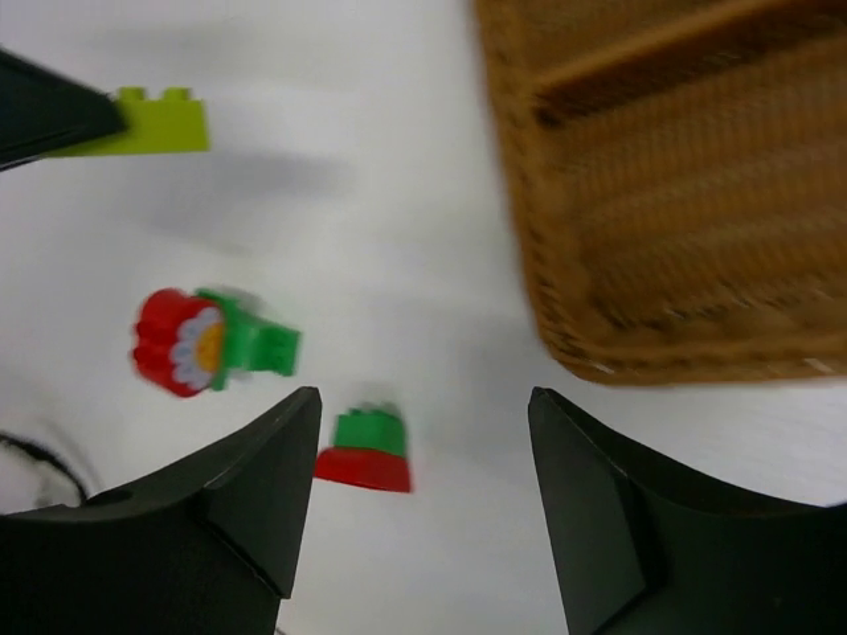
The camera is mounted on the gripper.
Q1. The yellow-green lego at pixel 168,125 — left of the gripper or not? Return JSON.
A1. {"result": true}

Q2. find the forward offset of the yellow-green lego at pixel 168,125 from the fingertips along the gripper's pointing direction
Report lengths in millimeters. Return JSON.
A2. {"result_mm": 105}

